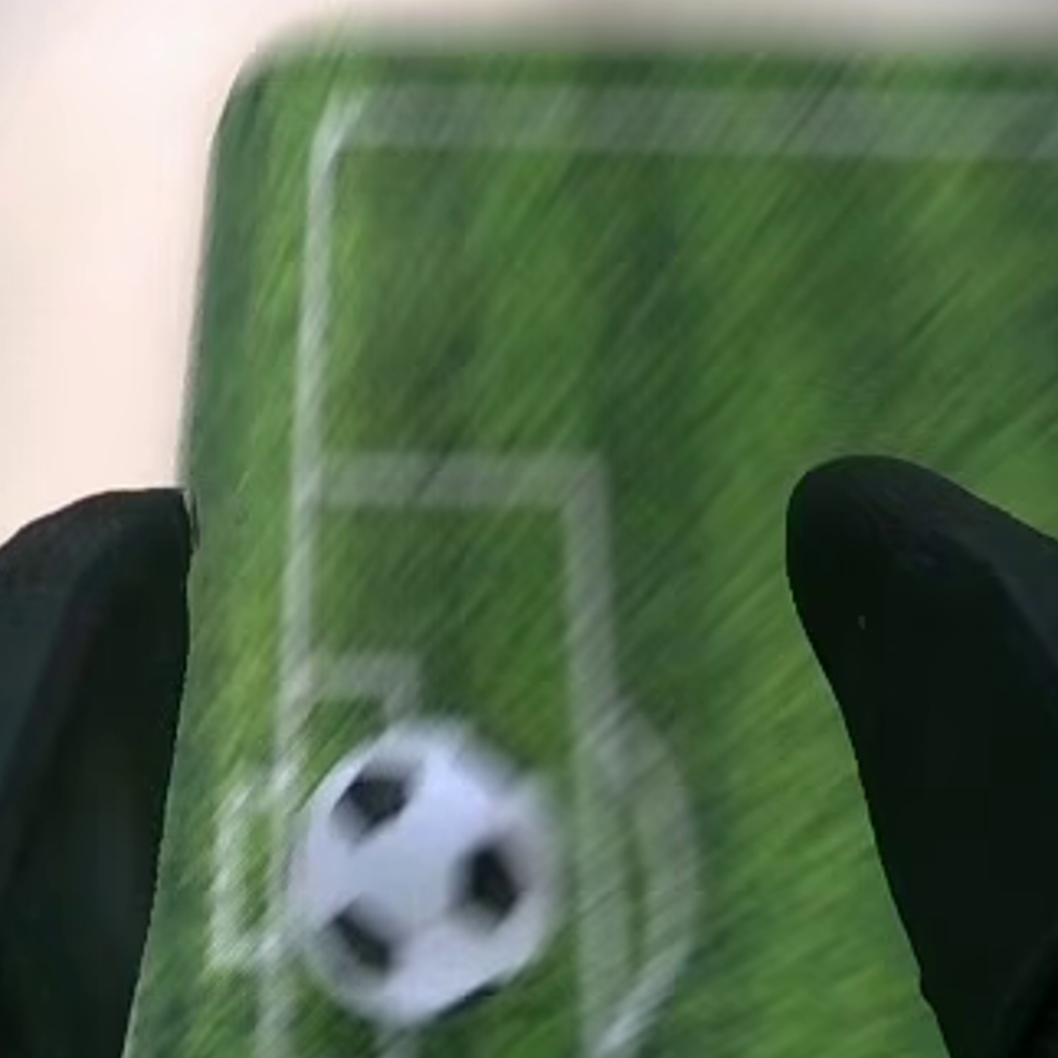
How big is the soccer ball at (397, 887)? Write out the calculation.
Physical span ≈ 2.7 cm
Opposite edges: (298, 950), (537, 800)
Apparent span = √((537 - 298)² + (950 - 800)²) = 282 px
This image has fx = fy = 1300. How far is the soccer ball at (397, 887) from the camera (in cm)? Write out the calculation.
Distance from the camera = focal length · physical span / apparent span = 1300 · 2.7 / 282 = 12.4 cm
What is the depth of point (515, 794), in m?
0.13
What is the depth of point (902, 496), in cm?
9.1
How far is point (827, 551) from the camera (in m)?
0.10
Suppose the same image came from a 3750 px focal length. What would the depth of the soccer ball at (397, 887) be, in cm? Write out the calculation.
Distance from the camera = focal length · physical span / apparent span = 3750 · 2.7 / 282 = 35.9 cm
